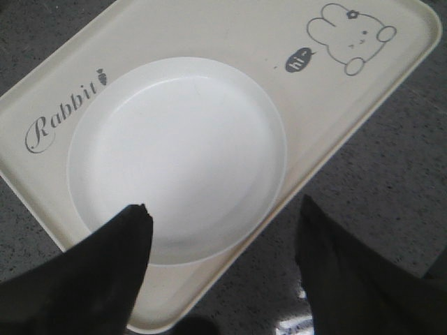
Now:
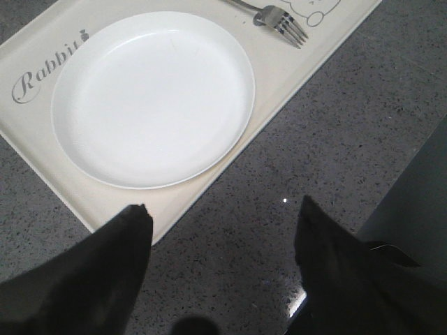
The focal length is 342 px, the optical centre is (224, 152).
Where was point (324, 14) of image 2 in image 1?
[365, 61]
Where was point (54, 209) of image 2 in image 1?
hidden
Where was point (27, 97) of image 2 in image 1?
[41, 146]
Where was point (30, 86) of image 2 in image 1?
[44, 134]
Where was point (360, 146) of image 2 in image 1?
[398, 218]
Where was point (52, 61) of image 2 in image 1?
[67, 105]
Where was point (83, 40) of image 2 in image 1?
[101, 82]
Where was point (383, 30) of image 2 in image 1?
[427, 82]
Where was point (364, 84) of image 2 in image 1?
[405, 146]
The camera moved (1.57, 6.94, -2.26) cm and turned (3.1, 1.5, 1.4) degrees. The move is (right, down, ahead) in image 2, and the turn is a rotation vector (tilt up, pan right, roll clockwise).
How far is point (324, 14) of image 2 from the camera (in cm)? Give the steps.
In image 1: (365, 61)
Lens distortion: small
With the camera's turn undone = (365, 61) rotated by (-3.1, -1.5, -1.4) degrees = (351, 78)
Shift in y = 78 − 14 = 64 px
Pixels from centre = 78 − 152 = -74 px
Depth = (focal length × move down − pixels from centre × move ahead) / shift = (342 × 6.94 − (-74) × (-2.26)) / 64 = (2373.48 − 167.24) / 64 = 2206.24 / 64 = 34.5 cm
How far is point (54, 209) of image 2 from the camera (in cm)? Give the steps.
In image 1: hidden, so can't triangulate
Depth ≈ 29.3 cm
